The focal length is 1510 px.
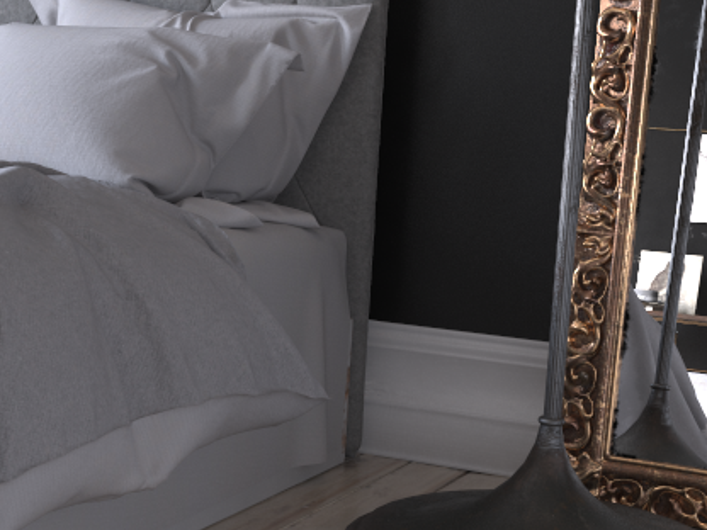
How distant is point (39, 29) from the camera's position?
333 cm

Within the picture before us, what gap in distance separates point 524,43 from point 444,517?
47.2 inches

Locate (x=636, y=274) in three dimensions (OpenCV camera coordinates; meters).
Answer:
(0.61, 0.02, 3.26)

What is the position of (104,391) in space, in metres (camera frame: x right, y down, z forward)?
(-0.39, 0.20, 2.33)

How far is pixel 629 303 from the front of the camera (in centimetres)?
327

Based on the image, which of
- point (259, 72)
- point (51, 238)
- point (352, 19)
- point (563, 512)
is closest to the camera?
point (51, 238)

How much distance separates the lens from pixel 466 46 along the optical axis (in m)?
3.56

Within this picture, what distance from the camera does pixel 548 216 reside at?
11.5ft

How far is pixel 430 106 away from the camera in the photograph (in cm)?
360

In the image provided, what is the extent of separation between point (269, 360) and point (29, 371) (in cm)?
63

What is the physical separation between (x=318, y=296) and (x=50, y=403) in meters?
1.20

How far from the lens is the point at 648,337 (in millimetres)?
3249

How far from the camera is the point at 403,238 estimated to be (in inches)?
144

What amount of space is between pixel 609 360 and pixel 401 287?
615 millimetres

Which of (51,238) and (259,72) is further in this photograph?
(259,72)

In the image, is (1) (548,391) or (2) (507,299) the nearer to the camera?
(1) (548,391)

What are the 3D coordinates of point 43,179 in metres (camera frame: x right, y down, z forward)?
(-0.55, -0.15, 2.64)

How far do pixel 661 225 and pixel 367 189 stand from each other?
697mm

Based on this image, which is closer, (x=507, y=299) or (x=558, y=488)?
(x=558, y=488)

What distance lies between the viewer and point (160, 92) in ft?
10.4

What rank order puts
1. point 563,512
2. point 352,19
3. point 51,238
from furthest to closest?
point 352,19, point 563,512, point 51,238

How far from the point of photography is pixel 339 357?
11.4ft

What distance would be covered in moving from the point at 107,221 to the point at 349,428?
1.15m
